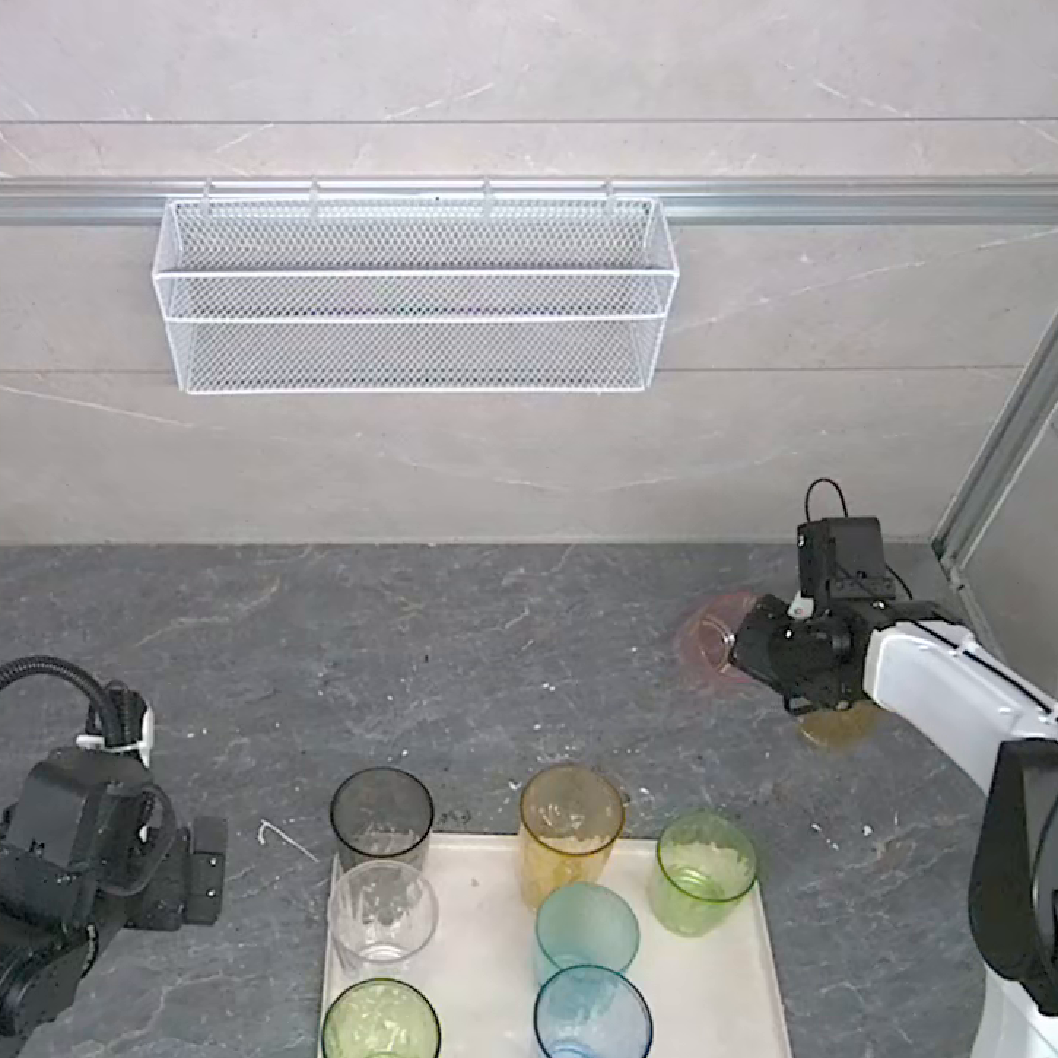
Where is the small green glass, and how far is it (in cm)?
(705, 861), 96.0 cm
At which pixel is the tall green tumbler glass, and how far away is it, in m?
(380, 1052), 0.847 m
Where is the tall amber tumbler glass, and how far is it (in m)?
(565, 842), 0.830 m
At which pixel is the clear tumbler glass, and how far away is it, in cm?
(383, 911), 87.4 cm
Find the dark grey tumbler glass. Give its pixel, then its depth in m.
(369, 804), 0.859 m
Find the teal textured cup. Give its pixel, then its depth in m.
(580, 924), 0.892 m
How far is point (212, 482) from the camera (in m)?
1.204
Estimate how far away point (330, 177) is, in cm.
93.4
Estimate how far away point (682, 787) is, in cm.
103.6
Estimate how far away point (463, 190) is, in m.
0.919
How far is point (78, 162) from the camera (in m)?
0.925
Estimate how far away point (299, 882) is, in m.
0.964
